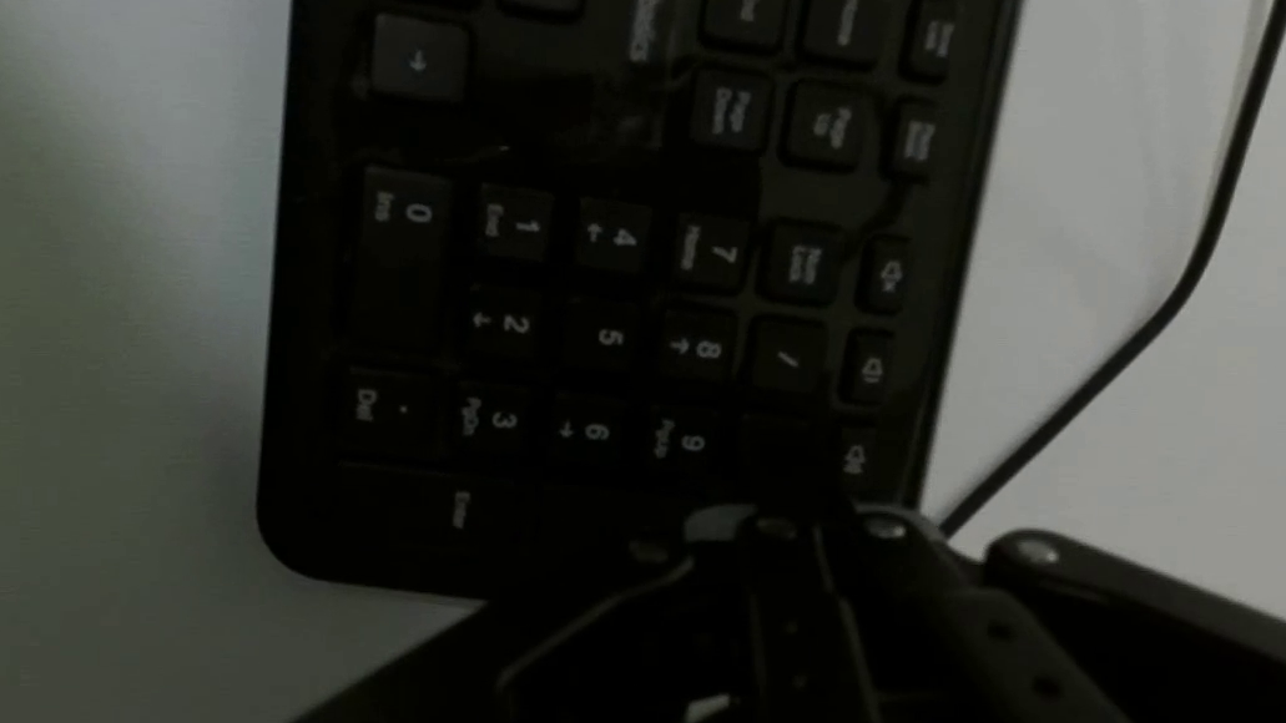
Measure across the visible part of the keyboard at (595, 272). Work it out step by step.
Actual span ≈ 13.7 cm
Endpoints: (275, 272), (964, 272)
Span in pixels = 964 - 275 = 689 px
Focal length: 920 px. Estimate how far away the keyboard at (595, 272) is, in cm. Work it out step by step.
Depth = focal length * actual span / span in pixels = 920 * 13.7 / 689 = 18.3 cm
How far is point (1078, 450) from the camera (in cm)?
22.7
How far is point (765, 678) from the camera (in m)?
0.090
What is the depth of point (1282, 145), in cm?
21.9
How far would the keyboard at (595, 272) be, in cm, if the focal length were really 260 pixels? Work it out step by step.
Depth = focal length * actual span / span in pixels = 260 * 13.7 / 689 = 5.2 cm
